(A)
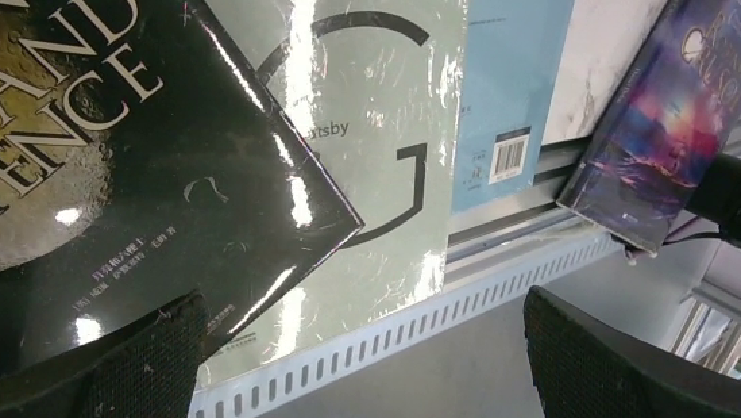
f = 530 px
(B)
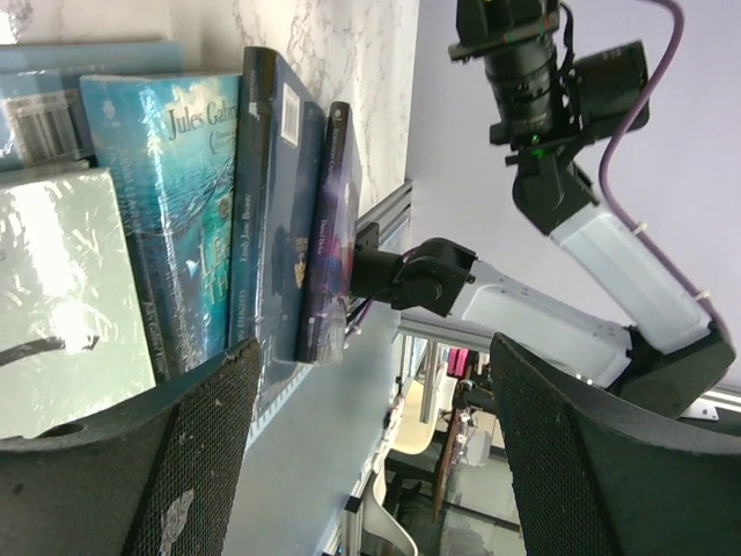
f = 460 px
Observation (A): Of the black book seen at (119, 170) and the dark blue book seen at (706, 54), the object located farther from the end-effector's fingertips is the dark blue book.
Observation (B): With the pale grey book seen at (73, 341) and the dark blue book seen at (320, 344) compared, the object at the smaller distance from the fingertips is the pale grey book.
